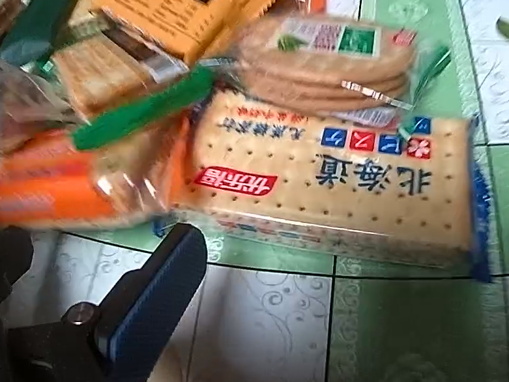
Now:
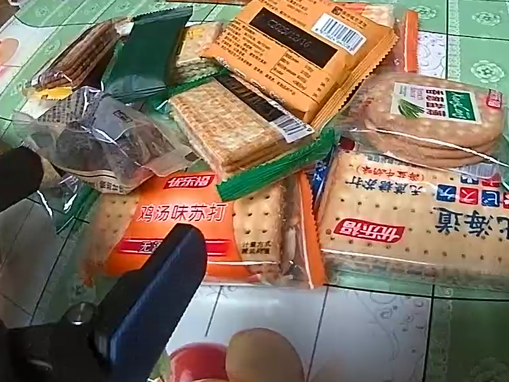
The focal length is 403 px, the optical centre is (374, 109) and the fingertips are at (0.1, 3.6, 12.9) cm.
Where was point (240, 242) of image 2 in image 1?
[98, 200]
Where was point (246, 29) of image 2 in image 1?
out of view
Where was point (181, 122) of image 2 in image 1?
[60, 77]
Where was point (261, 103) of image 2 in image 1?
[138, 47]
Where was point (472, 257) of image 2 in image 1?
[362, 216]
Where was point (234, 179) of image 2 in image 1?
[91, 125]
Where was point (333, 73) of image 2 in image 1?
[218, 10]
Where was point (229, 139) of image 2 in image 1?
[94, 84]
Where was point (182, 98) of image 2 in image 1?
[63, 52]
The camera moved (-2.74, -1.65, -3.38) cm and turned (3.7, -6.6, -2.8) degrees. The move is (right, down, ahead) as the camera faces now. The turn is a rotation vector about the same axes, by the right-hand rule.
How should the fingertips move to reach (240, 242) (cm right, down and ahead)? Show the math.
Same point in image 1: (98, 200)
Lens distortion: too large to triangulate
Depth by eye ≈ 15.1 cm
Right of the camera ≈ -5.4 cm
Down from the camera ≈ 5.4 cm
From the fingertips = (right, down, depth) − fingertips = (-5.4, 5.4, 15.1) − (0.1, 3.6, 12.9) = (-5.5, 1.8, 2.2) cm
If I closed now, would that point be between the fingertips? no
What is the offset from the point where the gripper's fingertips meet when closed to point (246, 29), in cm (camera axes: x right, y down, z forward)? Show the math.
Same point in image 1: out of view, so can't triangulate
Depth by eye ≈ 23.1 cm
Right of the camera ≈ -7.7 cm
Down from the camera ≈ -4.9 cm
From the fingertips = (right, down, depth) − fingertips = (-7.7, -4.9, 23.1) − (0.1, 3.6, 12.9) = (-7.8, -8.5, 10.2) cm
If I closed now, would that point be between the fingertips? no
